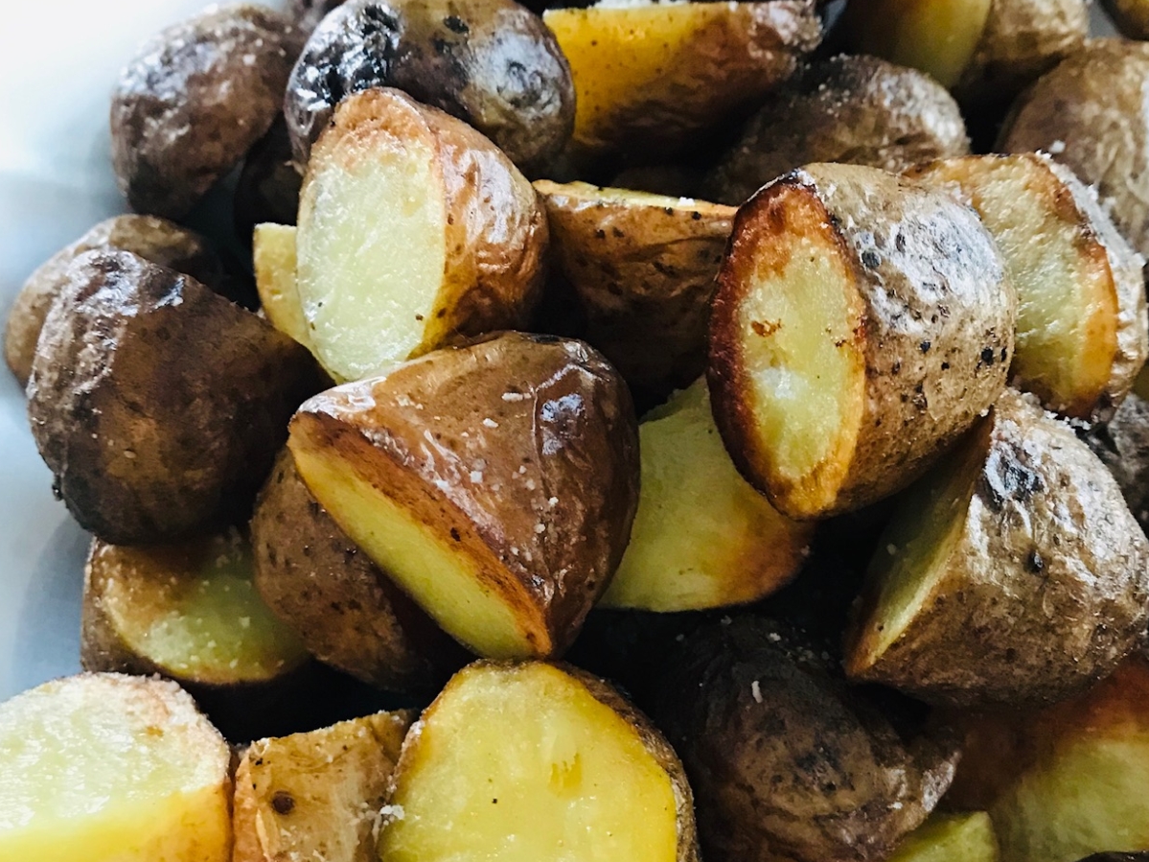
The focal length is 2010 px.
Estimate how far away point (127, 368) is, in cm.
27.1
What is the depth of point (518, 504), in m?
0.242
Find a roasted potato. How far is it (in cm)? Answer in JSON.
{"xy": [854, 333], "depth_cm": 23.5}
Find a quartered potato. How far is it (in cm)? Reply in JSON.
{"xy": [538, 843], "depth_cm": 25.2}
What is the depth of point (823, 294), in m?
0.238
